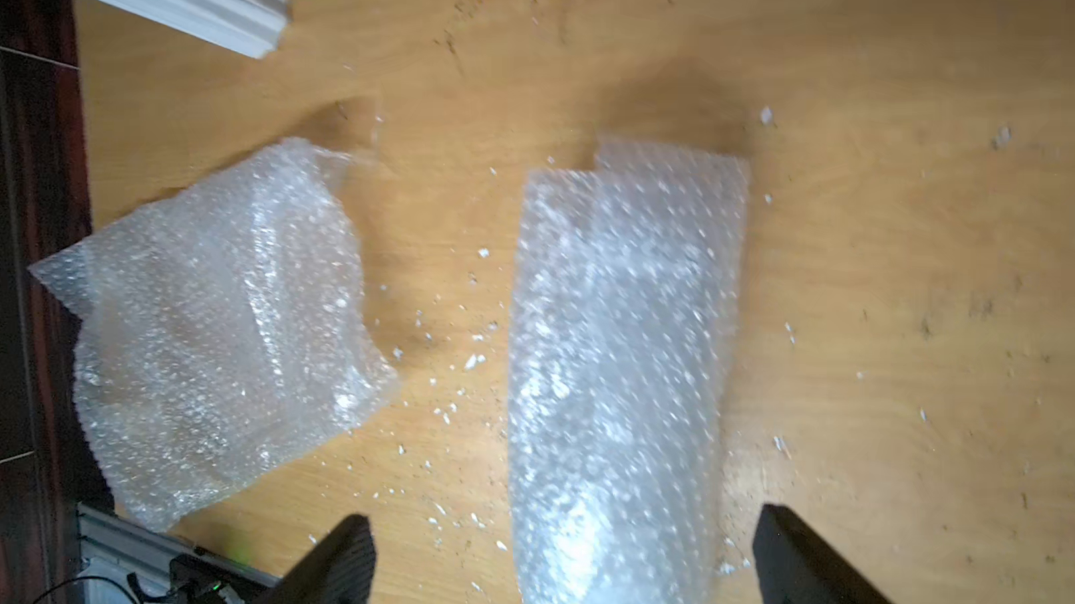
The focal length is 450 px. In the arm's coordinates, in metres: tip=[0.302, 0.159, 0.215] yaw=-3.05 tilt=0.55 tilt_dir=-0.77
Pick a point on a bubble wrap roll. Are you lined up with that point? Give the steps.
Bubble wrap roll: pixel (632, 233)
Spot straight below the gripper: (652, 391)
Error right in the image ~ -0.010 m
Error up in the image ~ 0.065 m
Image right, in the arm's axes = (cos(yaw), sin(yaw)) = (cos(-3.05), sin(-3.05)) = (-0.996, -0.091)
Image up, in the arm's axes = (-sin(yaw), cos(yaw)) = (0.091, -0.996)
Move = error right * image right + error up * image up = -0.010 * (-0.996, -0.091) + 0.065 * (0.091, -0.996) = (0.016, -0.064) m
New position = tip + move = (0.302, 0.159) + (0.016, -0.064) = (0.318, 0.095) m
Distance to move = sqrt(0.016**2 + (-0.064)**2) = 0.066 m
Lined up (within 0.02 m)? 0.066 >= 0.02, so no
